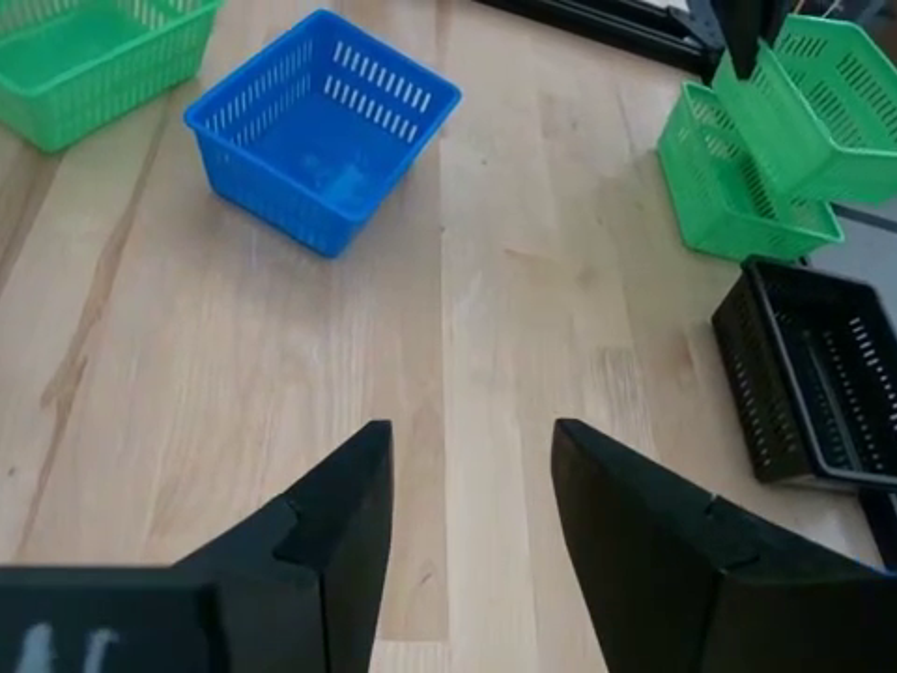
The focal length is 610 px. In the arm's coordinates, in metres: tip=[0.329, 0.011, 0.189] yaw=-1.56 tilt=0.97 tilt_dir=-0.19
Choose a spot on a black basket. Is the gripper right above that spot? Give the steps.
Black basket: pixel (836, 417)
Spot straight below the gripper: (315, 619)
Error right in the picture ≈ 0.353 m
Error up in the picture ≈ 0.144 m
Picture right, in the arm's axes = (cos(yaw), sin(yaw)) = (cos(-1.56), sin(-1.56)) = (0.011, -1.000)
Picture up, in the arm's axes = (-sin(yaw), cos(yaw)) = (1.000, 0.011)
Move = error right × picture right + error up × picture up = 0.353 × (0.011, -1.000) + 0.144 × (1.000, 0.011) = (0.148, -0.351) m
New position = tip + move = (0.329, 0.011) + (0.148, -0.351) = (0.477, -0.340) m
Length of the move = √(0.148² + (-0.351)²) = 0.381 m
Lined up (within 0.02 m)? 0.381 ≥ 0.02, so no
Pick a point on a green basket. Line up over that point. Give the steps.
Green basket: pixel (6, 53)
Spot straight below the gripper: (315, 619)
Error right in the picture ≈ -0.223 m
Error up in the picture ≈ 0.309 m
Picture right, in the arm's axes = (cos(yaw), sin(yaw)) = (cos(-1.56), sin(-1.56)) = (0.011, -1.000)
Picture up, in the arm's axes = (-sin(yaw), cos(yaw)) = (1.000, 0.011)
Move = error right × picture right + error up × picture up = -0.223 × (0.011, -1.000) + 0.309 × (1.000, 0.011) = (0.307, 0.226) m
New position = tip + move = (0.329, 0.011) + (0.307, 0.226) = (0.636, 0.237) m
Length of the move = √(0.307² + 0.226²) = 0.381 m
Lined up before moving (within 0.02 m)? 0.381 ≥ 0.02, so no
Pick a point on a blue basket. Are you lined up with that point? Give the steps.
Blue basket: pixel (318, 122)
Spot straight below the gripper: (315, 619)
Error right in the picture ≈ -0.029 m
Error up in the picture ≈ 0.316 m
Picture right, in the arm's axes = (cos(yaw), sin(yaw)) = (cos(-1.56), sin(-1.56)) = (0.011, -1.000)
Picture up, in the arm's axes = (-sin(yaw), cos(yaw)) = (1.000, 0.011)
Move = error right × picture right + error up × picture up = -0.029 × (0.011, -1.000) + 0.316 × (1.000, 0.011) = (0.316, 0.032) m
New position = tip + move = (0.329, 0.011) + (0.316, 0.032) = (0.645, 0.043) m
Length of the move = √(0.316² + 0.032²) = 0.318 m
Lined up (within 0.02 m)? 0.318 ≥ 0.02, so no
